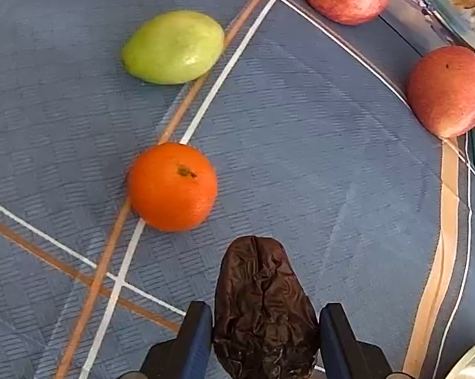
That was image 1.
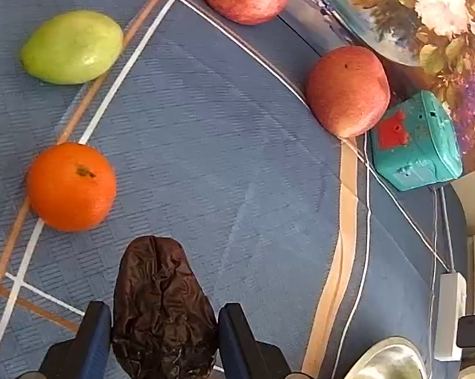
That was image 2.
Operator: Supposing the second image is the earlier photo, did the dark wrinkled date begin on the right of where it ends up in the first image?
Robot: no
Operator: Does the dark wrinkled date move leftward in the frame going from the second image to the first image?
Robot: no
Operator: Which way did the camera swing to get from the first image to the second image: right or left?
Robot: right
